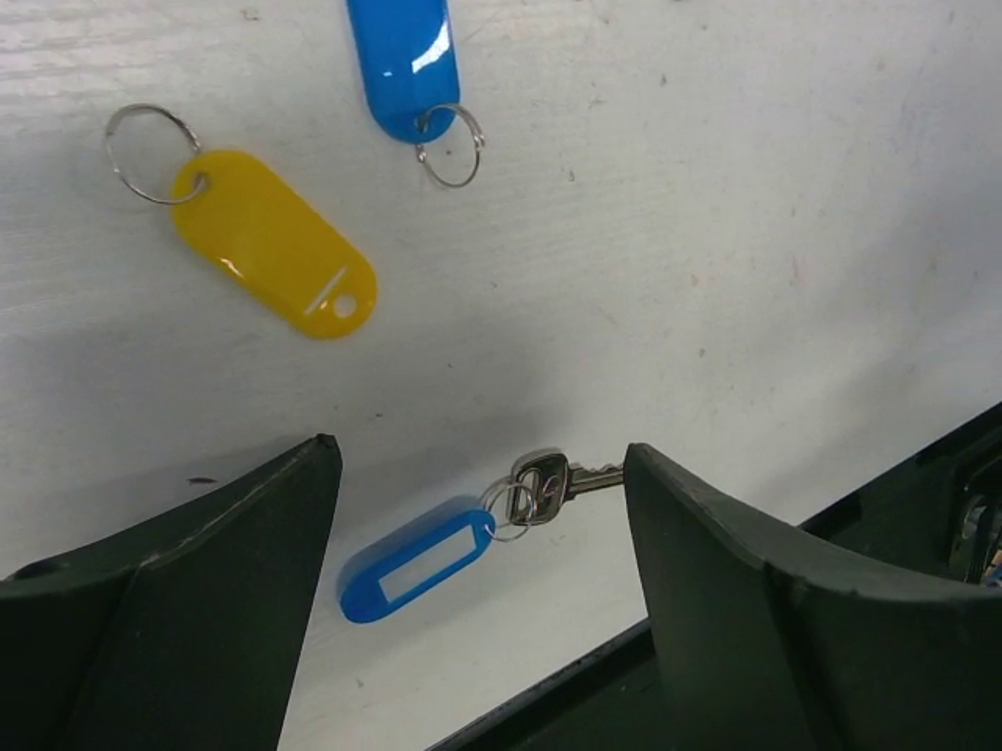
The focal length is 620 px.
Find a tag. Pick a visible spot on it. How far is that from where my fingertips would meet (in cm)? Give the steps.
Where the fingertips would meet: pixel (476, 453), depth ~ 14.9 cm
Tag: pixel (245, 222), depth ~ 12.6 cm
Ahead = object depth - fingertip depth = 12.6 - 14.9 = -2.3 cm
Right of the fingertips ~ -4.7 cm
Down from the fingertips ~ -5.0 cm
Distance = sqrt(ahead**2 + right**2 + down**2) = sqrt((-2.3)**2 + (-4.7)**2 + (-5.0)**2) = 7.2 cm
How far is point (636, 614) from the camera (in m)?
0.24
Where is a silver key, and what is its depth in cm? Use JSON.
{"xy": [544, 477], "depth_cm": 19.2}
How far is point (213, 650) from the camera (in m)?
0.09
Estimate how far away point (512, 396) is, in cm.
17.7
